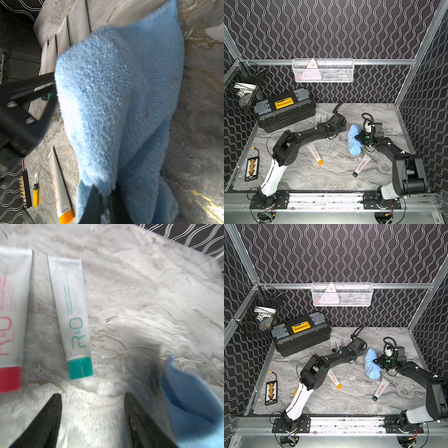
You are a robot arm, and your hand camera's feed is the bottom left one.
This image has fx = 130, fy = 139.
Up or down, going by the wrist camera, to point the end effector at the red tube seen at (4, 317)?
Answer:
The answer is up.
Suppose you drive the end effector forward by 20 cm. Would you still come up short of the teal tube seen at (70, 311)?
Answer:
no
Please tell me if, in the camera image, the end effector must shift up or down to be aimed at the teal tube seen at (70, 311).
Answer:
Up from the camera's view.
